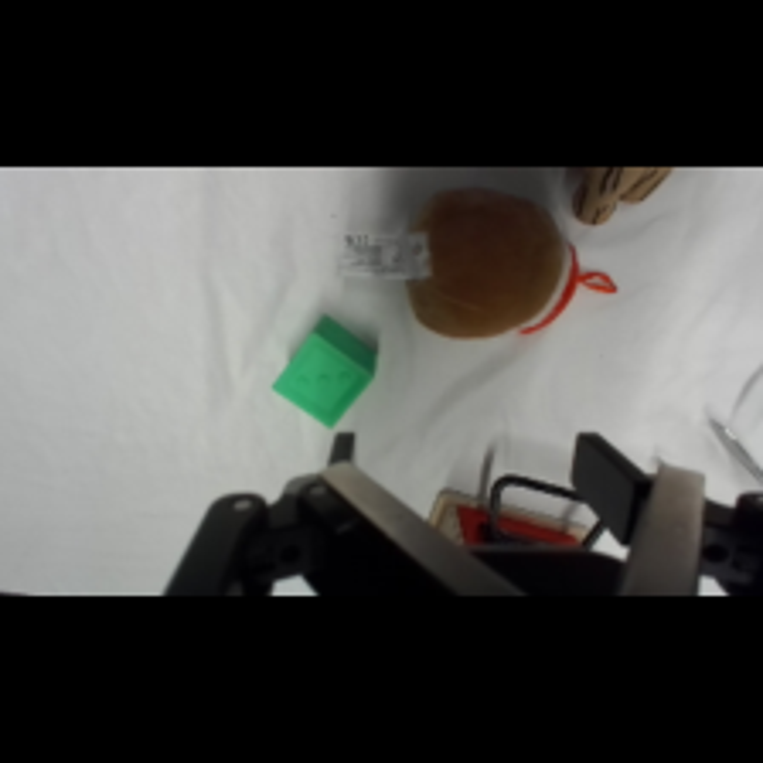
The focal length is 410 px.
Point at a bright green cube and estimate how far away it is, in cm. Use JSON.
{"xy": [332, 369], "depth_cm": 30.1}
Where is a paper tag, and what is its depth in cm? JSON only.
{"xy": [396, 257], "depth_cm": 25.0}
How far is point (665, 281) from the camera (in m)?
0.320
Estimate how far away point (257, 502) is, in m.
0.102
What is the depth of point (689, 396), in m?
0.352
